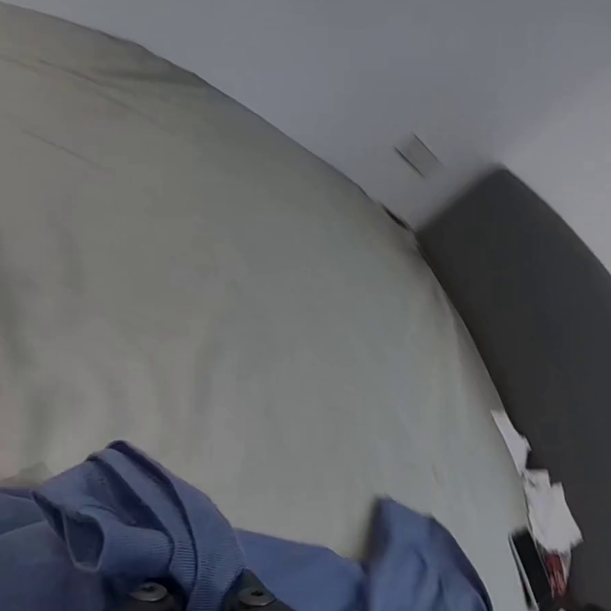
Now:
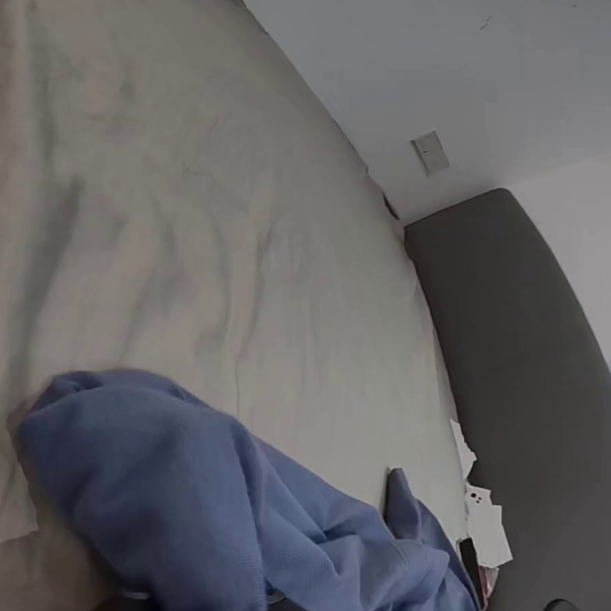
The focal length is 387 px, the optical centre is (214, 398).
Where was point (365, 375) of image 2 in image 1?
[337, 419]
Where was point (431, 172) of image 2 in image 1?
[425, 173]
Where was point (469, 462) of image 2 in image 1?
[521, 449]
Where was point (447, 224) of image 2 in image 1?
[453, 216]
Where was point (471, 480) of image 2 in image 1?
[529, 466]
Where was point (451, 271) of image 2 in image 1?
[467, 263]
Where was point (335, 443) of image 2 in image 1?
[288, 493]
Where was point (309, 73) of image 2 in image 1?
[276, 113]
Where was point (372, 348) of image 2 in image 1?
[349, 388]
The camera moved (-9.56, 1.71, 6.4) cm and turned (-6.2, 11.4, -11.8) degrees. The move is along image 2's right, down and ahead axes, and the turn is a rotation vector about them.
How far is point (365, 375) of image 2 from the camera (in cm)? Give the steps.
In image 1: (337, 419)
Lens distortion: too large to triangulate
Depth ≈ 34.4 cm
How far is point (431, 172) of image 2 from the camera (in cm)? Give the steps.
In image 1: (425, 173)
Lens distortion: too large to triangulate
Depth ≈ 115.8 cm
